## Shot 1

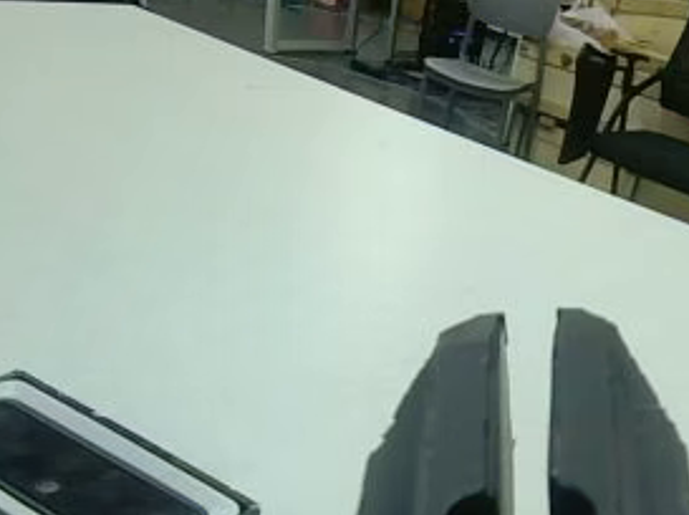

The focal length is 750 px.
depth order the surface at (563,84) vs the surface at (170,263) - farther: the surface at (563,84)
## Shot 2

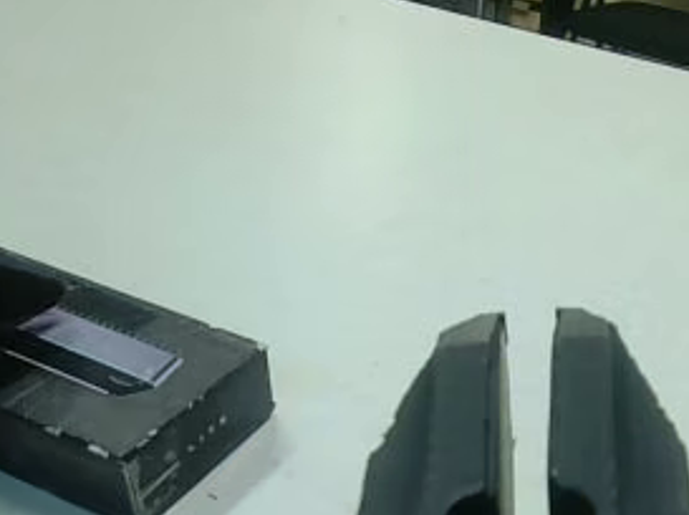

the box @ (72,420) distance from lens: 19.9 centimetres
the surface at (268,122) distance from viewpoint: 44.7 centimetres
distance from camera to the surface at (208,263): 31.3 centimetres
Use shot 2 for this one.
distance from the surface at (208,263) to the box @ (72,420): 12.1 centimetres
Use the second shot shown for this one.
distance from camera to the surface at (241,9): 65.4 centimetres
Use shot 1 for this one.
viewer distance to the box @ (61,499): 22.9 centimetres
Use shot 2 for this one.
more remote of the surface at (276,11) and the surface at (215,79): the surface at (276,11)
